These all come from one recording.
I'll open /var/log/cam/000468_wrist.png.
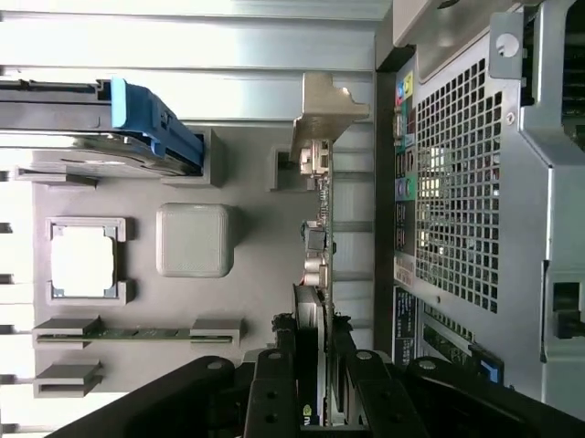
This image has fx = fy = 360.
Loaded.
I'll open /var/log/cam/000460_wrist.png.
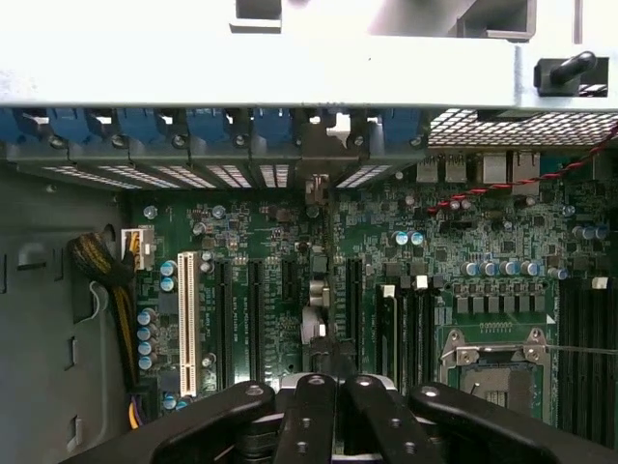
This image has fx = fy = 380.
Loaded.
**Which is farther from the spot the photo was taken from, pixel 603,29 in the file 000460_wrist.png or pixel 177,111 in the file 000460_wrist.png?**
Pixel 603,29 in the file 000460_wrist.png

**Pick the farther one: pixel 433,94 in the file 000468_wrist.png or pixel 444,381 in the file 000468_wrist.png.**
Pixel 433,94 in the file 000468_wrist.png

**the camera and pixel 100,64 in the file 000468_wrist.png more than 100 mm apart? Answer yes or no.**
Yes

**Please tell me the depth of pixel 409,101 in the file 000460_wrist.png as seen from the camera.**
91 mm

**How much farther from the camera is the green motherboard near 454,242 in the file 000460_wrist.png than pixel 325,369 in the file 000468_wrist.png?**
111 mm

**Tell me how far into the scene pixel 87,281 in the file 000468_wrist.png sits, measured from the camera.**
260 mm

